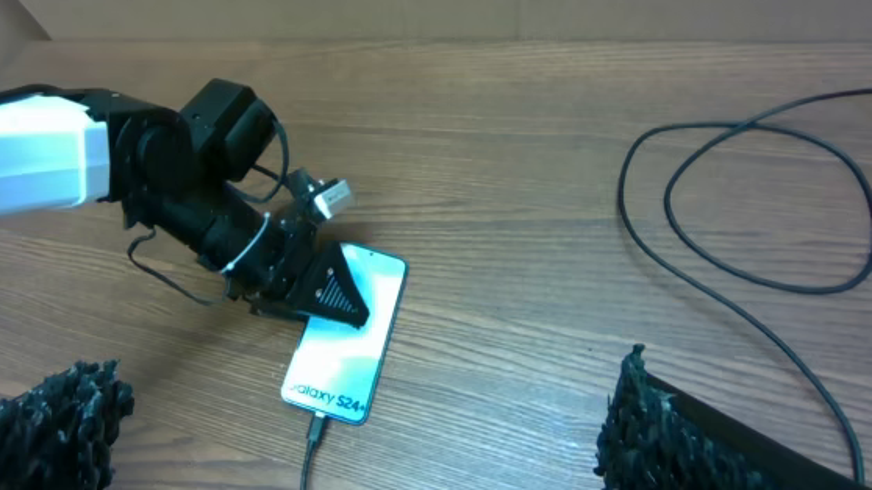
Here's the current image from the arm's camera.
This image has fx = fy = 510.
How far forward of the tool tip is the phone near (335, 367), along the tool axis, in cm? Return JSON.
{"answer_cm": 28}
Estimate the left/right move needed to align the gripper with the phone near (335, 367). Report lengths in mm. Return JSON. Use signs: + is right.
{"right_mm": -31}
